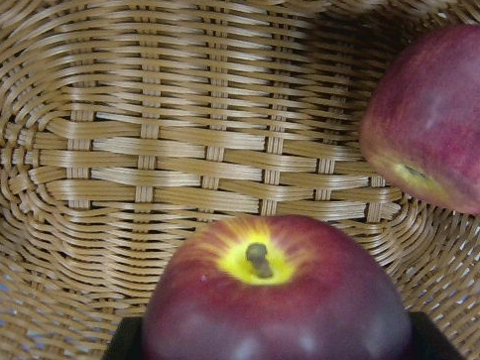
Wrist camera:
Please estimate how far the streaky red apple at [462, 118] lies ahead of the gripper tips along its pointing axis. 3.1 cm
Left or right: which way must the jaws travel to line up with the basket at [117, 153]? Left
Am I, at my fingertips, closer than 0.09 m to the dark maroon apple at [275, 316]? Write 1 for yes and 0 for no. 1
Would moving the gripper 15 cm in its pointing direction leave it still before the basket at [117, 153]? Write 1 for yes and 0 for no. 0
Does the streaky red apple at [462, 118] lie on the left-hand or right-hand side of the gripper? Right
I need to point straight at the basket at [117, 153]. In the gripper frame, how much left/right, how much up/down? 7.3 cm left; 5.5 cm up
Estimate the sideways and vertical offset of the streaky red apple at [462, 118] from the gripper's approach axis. 7.7 cm right; 7.3 cm up
